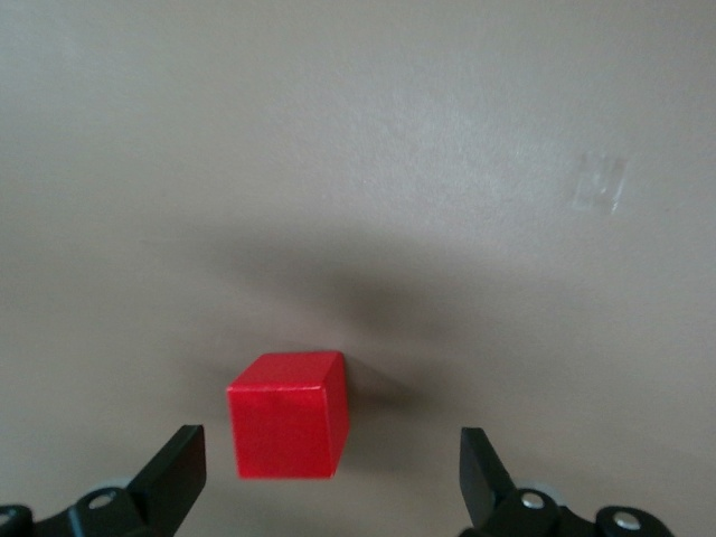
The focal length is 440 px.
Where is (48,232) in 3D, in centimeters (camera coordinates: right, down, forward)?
(-18.5, -2.4, 25.4)

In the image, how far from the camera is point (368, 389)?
249mm

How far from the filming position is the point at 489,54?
0.703 ft

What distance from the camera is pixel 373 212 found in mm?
232

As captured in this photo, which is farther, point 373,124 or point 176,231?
point 176,231

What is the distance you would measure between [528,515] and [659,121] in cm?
20.2

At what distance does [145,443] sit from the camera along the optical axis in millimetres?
269

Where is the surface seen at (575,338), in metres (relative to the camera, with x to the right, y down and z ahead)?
(0.115, 0.035, 0.231)

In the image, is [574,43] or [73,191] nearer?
[574,43]

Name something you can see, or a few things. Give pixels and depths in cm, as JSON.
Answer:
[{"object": "small red wooden cube", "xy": [288, 413], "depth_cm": 20.6}]

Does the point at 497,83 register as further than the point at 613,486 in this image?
No

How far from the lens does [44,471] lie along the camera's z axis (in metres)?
0.280

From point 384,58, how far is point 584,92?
10.1 cm

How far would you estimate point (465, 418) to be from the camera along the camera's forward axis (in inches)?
9.63

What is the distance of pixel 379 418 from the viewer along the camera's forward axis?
0.822 ft

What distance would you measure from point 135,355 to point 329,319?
0.122m

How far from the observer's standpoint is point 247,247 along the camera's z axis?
0.243 meters

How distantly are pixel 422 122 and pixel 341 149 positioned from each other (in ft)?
0.144
